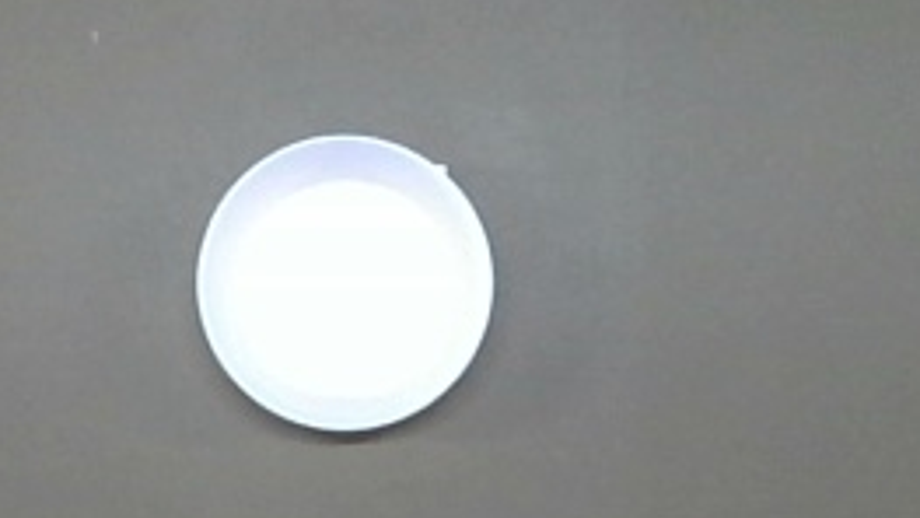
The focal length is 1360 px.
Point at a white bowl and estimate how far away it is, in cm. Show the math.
Position in the image: (348, 250)
Endpoints: (197, 285), (491, 285)
Span in pixels = 491 − 197 = 294 px
True span ≈ 12.5 cm
Distance from the camera = focal length × true span ÷ span in pixels = 1360 × 12.5 ÷ 294 = 57.8 cm
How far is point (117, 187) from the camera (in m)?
0.591
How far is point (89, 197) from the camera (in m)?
0.592
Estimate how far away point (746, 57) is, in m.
0.570
